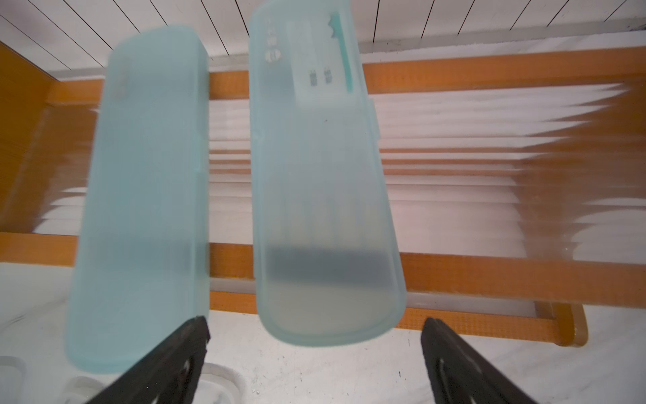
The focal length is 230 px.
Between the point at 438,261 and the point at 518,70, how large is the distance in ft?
0.436

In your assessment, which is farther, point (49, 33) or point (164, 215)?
point (49, 33)

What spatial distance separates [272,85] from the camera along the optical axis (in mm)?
144

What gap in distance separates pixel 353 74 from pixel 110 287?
181 mm

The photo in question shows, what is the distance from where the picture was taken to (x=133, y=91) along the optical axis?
6.31 inches

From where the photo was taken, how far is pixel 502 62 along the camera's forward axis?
5.96 inches

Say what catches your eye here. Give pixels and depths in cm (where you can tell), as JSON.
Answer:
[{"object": "labelled teal-blue pencil case", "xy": [322, 209]}, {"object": "plain teal-blue pencil case", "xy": [147, 209], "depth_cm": 13.3}, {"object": "shelf", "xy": [490, 276], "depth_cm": 11.7}]

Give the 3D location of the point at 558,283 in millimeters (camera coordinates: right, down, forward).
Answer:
(122, 38, 113)

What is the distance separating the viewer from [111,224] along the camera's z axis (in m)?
0.132

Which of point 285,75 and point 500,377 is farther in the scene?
point 285,75

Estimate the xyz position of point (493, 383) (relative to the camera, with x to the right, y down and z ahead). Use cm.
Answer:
(4.9, 4.7, 6.3)

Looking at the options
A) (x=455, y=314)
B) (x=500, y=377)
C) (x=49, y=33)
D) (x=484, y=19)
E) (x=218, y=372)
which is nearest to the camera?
(x=500, y=377)

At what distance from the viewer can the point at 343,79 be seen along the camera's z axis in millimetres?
144

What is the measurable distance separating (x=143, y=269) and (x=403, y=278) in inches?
5.46

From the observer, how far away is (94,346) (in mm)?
115

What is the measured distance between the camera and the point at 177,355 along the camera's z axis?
0.252 feet

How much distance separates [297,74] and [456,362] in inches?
6.15

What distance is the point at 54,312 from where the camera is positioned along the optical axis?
0.301 m
